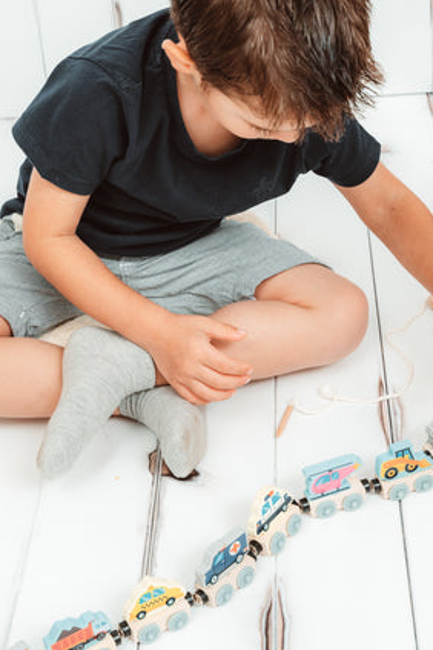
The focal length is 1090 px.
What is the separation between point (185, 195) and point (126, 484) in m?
0.27

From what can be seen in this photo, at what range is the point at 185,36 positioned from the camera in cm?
81

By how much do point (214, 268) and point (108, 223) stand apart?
12 cm

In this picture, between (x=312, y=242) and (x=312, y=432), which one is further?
(x=312, y=242)

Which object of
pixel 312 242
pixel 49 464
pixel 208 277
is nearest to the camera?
pixel 49 464

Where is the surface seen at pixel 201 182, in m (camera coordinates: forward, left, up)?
(1.00, 0.01, 0.13)

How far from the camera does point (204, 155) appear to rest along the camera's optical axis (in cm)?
97

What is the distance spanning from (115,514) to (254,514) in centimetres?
13

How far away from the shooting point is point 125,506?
0.93 meters

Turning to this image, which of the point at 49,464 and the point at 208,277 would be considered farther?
the point at 208,277

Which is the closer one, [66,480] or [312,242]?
[66,480]

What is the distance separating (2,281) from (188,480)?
0.28 meters

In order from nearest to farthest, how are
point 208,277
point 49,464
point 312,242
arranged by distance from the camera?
1. point 49,464
2. point 208,277
3. point 312,242

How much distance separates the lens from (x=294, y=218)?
1.36 metres

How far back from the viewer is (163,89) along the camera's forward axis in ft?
3.11

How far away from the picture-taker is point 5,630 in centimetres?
83

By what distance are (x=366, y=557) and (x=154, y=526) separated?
6.8 inches

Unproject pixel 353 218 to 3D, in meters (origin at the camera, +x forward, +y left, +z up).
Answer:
(1.35, -0.17, 0.13)

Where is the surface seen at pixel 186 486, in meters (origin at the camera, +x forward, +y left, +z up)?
(0.95, 0.03, -0.14)

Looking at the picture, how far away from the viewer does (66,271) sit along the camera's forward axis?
0.98 meters

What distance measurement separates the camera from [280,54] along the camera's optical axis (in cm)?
76

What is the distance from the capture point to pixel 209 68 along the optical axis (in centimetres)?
80

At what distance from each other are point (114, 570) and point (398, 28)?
1.00 m
